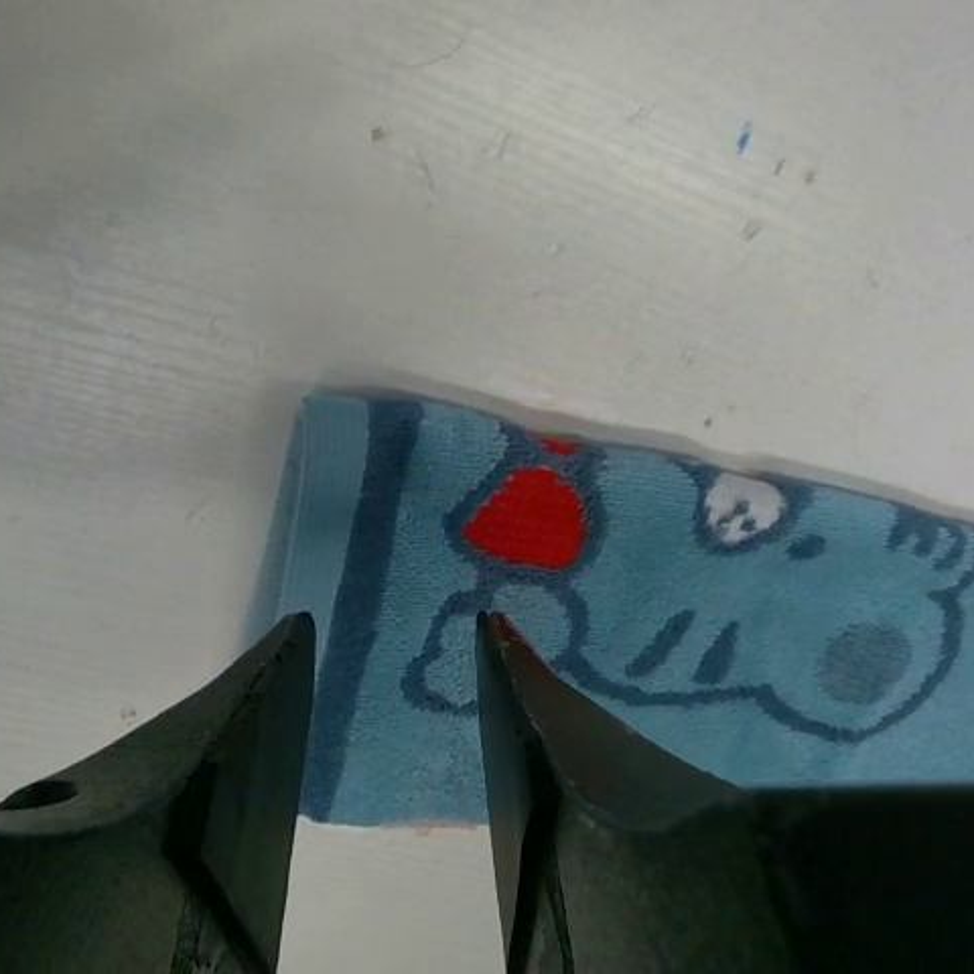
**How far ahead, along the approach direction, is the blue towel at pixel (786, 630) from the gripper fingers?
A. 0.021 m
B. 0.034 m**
B

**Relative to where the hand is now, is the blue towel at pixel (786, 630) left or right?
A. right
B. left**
A

